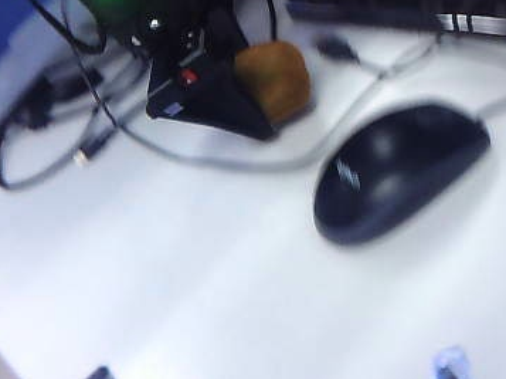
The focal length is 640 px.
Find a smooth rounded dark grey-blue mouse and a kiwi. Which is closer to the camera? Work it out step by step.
Smooth rounded dark grey-blue mouse: pixel (403, 172), depth ≈ 33.9 cm
Kiwi: pixel (272, 77), depth ≈ 41.1 cm
Compare the depths: 33.9 < 41.1
Closer: smooth rounded dark grey-blue mouse
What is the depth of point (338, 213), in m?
0.345
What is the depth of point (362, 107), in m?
0.428
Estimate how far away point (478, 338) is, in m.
0.300
